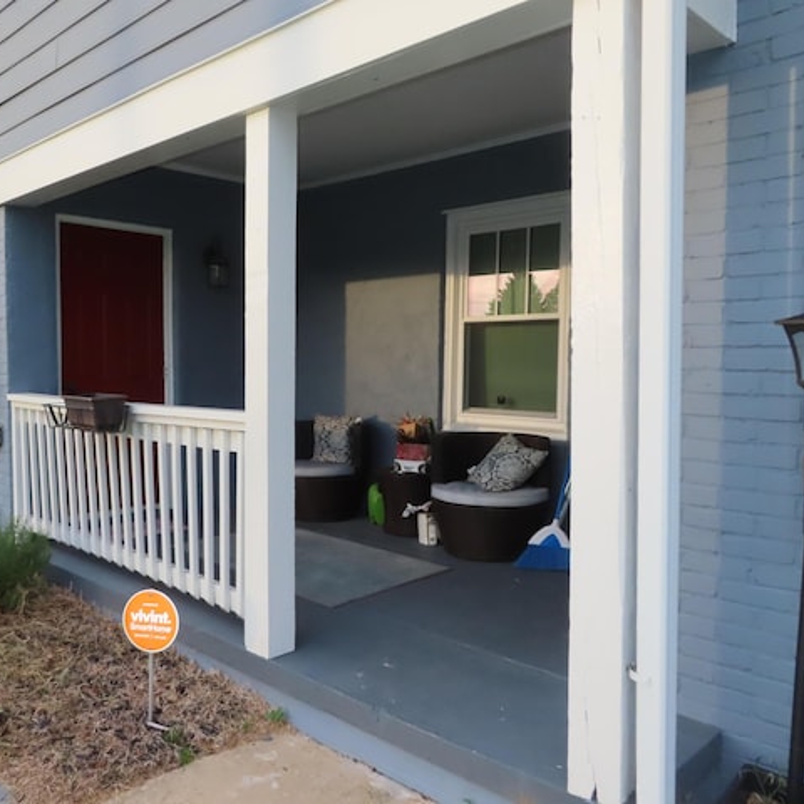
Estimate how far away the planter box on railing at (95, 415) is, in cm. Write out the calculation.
Edge pixels: (65, 412), (126, 412)
Real size ≈ 29.3 cm
Size in pixels = 126 − 65 = 61 px
Focal length ≈ 770 px
Distance from the camera = focal length × real size ÷ size in pixels = 770 × 29.3 ÷ 61 = 369.9 cm
